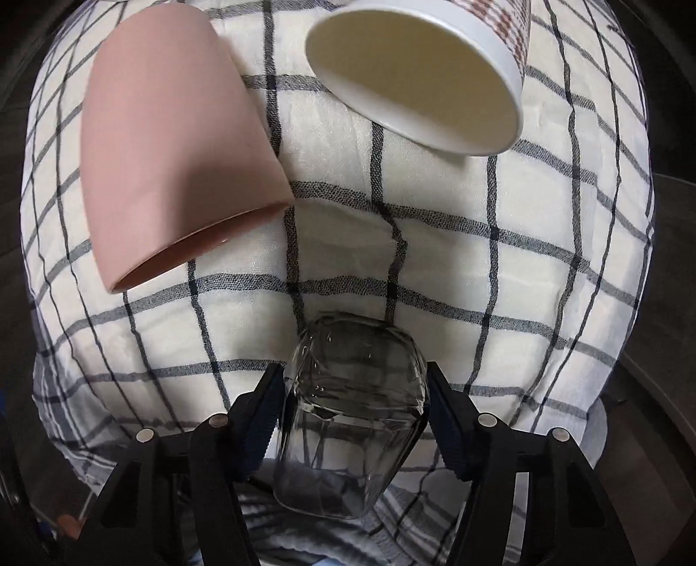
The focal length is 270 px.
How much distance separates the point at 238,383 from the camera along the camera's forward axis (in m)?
0.15

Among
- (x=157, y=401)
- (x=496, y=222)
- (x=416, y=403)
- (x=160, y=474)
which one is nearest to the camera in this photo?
(x=160, y=474)

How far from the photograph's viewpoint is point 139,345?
14.1 cm

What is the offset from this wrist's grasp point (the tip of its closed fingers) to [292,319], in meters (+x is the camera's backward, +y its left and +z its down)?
(-0.006, 0.032, -0.027)

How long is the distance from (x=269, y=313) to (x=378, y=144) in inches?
3.82

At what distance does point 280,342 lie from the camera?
5.54 inches

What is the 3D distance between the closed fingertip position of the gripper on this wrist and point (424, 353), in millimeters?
44

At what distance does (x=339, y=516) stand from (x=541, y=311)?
0.534ft

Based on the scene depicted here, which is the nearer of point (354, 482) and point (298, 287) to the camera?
point (354, 482)

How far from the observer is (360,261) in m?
0.12

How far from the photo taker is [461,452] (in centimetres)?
6.7

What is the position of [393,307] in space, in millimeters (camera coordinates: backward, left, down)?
(-134, -21, 4)

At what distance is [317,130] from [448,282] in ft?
0.32

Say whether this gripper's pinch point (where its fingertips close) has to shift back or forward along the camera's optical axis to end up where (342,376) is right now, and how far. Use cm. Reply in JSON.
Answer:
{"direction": "back", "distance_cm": 3.0}

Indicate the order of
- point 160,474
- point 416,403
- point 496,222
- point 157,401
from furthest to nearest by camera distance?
point 157,401, point 496,222, point 416,403, point 160,474

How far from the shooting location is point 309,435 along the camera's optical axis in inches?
3.57

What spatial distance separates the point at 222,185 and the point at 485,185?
0.373ft

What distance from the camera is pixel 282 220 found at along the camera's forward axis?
0.12 metres

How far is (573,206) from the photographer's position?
10.7cm

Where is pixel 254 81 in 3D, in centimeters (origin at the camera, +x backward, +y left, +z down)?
(-8.7, 4.5, -10.1)

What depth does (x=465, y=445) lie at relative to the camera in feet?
0.22

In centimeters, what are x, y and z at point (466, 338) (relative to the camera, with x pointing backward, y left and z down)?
(-14.3, -6.6, 2.2)

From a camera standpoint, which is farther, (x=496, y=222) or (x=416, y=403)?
(x=496, y=222)

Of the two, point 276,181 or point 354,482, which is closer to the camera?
point 276,181

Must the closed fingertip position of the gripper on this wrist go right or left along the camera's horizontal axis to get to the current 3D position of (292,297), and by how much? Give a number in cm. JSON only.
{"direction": "left", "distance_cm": 3.0}

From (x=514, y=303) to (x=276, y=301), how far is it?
13.2 centimetres

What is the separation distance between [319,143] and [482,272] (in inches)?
3.96
